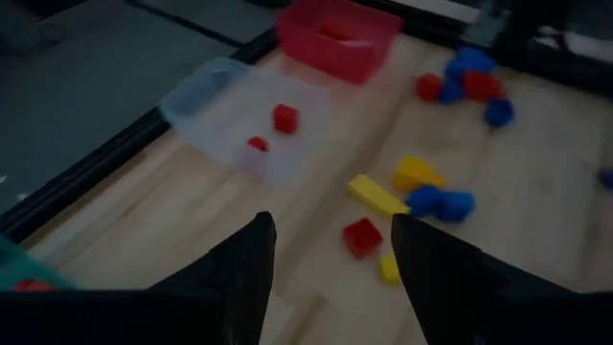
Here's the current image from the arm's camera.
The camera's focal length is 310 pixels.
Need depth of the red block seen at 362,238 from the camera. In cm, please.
32.3 centimetres

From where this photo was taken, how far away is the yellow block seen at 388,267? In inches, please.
12.3 inches

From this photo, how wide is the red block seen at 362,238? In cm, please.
3.5 centimetres

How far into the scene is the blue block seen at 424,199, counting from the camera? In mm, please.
340 millimetres

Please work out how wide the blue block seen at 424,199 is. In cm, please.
3.9 centimetres

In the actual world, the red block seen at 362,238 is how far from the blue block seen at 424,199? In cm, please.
8.3 centimetres

